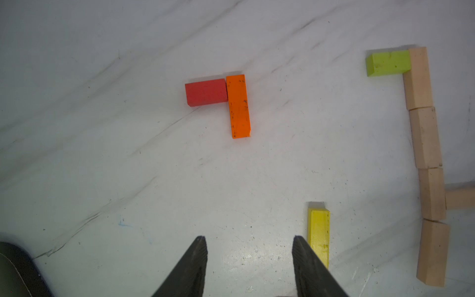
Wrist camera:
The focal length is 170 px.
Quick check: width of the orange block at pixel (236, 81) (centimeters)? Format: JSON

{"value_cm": 2.7}

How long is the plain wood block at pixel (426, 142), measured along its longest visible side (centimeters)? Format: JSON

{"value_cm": 8.7}

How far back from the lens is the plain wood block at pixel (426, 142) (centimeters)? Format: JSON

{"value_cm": 25.8}

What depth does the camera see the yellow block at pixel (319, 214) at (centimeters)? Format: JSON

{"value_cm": 25.0}

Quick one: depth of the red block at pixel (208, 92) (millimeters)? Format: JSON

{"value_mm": 244}

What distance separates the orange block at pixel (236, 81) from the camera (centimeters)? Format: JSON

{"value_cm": 24.7}

